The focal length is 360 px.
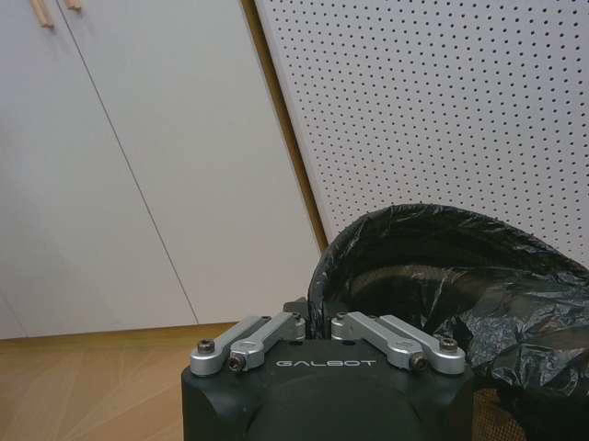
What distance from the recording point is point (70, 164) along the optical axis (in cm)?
93.1

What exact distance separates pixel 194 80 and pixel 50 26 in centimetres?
37.1

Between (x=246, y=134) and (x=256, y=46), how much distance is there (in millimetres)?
166

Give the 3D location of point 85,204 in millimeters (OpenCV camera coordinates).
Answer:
(-563, -61, 966)

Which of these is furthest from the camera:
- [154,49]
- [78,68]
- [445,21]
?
[78,68]

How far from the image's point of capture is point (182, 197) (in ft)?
2.79

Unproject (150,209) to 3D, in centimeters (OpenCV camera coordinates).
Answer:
(-36.0, -4.5, 89.9)

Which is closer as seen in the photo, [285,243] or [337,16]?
[337,16]

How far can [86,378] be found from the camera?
106.1 cm

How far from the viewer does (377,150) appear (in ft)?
2.21

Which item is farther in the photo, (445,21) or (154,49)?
(154,49)

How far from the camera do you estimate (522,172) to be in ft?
1.98

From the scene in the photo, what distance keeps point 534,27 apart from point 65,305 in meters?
1.39

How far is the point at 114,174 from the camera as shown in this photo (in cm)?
89.5

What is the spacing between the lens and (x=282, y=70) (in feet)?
2.23

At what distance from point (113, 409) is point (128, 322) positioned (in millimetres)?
274

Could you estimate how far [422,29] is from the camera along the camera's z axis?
0.58 metres

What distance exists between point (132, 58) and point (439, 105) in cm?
62.7

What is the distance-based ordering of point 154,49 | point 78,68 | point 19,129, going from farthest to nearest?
point 19,129
point 78,68
point 154,49

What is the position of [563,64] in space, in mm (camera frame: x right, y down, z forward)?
(398, -242, 534)

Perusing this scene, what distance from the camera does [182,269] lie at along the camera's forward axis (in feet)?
3.07

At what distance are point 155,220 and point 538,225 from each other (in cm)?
82.3
